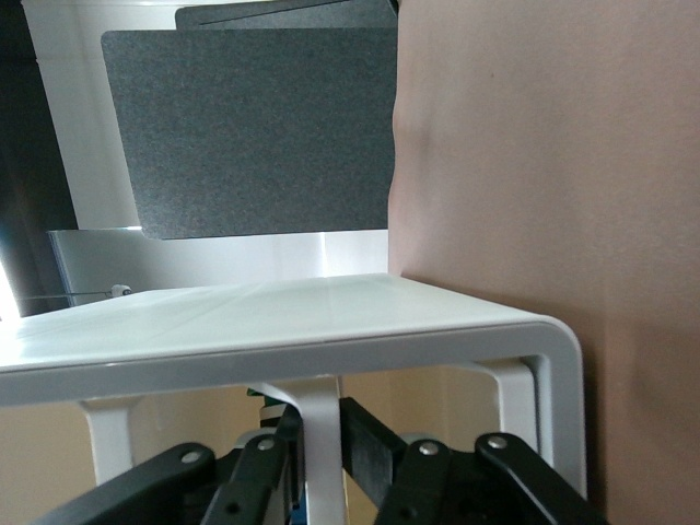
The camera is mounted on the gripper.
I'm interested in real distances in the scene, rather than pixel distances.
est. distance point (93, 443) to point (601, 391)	17 cm.
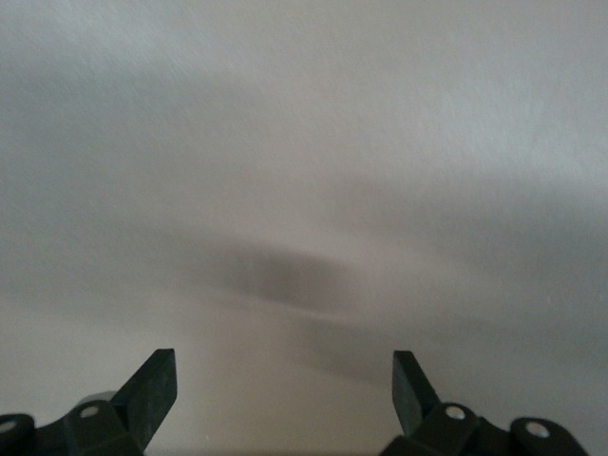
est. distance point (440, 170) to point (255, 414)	19 cm.
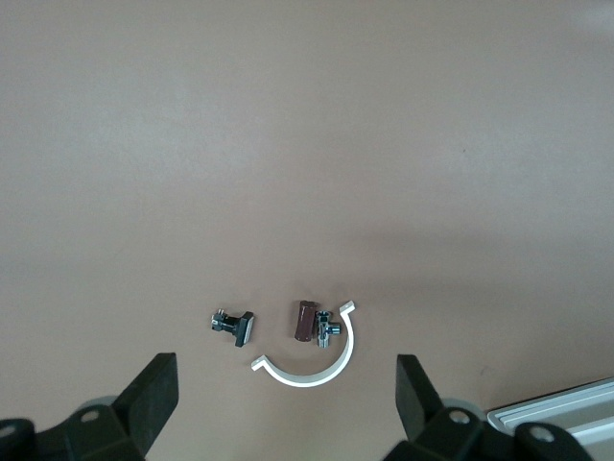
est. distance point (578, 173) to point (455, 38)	30 cm.
